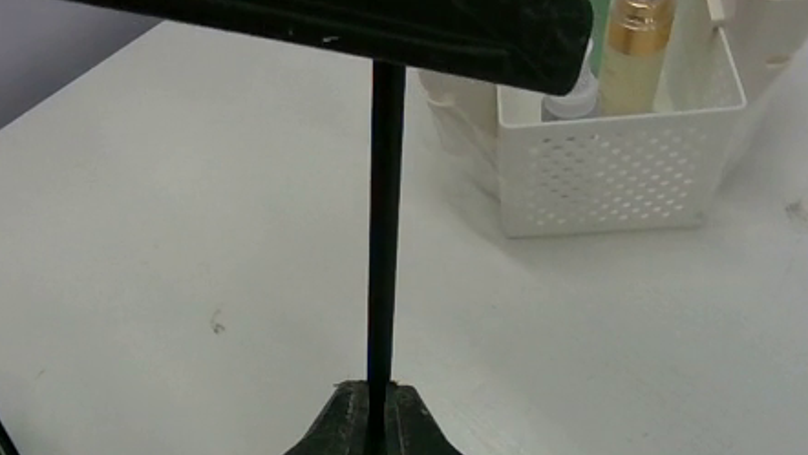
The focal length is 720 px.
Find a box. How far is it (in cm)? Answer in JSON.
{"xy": [620, 165], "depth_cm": 38.3}
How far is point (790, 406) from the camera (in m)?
0.368
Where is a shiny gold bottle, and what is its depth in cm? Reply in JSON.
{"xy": [638, 37], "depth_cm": 40.1}
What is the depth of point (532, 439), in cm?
38.2
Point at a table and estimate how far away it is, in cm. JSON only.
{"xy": [163, 229], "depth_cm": 49.6}
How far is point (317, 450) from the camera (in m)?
0.103
